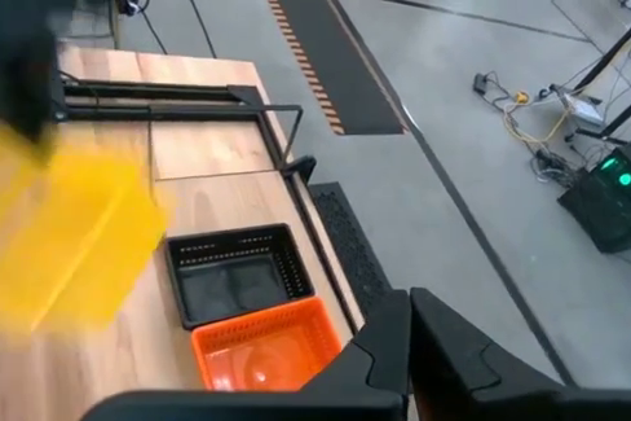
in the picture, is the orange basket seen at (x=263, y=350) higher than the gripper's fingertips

No

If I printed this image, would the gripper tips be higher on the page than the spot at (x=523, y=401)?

Yes

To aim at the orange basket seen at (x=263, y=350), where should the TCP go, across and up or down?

0.139 m left, 0.252 m down

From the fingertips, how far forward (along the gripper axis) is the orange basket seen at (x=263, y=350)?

Approx. 0.326 m

